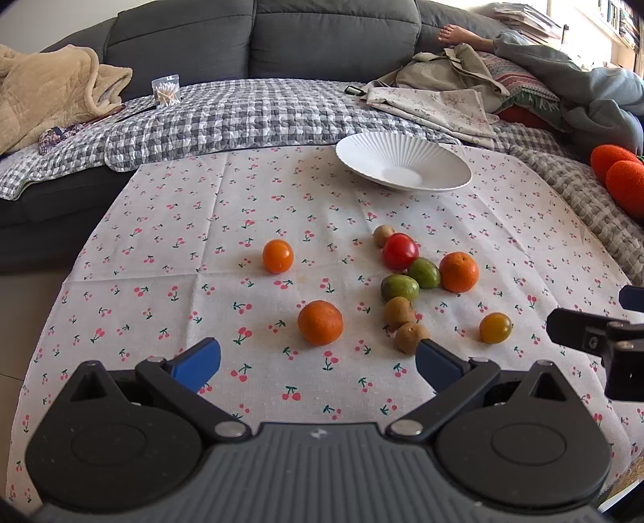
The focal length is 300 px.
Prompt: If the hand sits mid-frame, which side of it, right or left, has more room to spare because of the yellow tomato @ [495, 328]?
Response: Left

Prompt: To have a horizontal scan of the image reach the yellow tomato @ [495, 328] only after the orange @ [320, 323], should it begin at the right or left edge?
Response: Left

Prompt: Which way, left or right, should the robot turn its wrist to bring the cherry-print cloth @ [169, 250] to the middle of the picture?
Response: Left

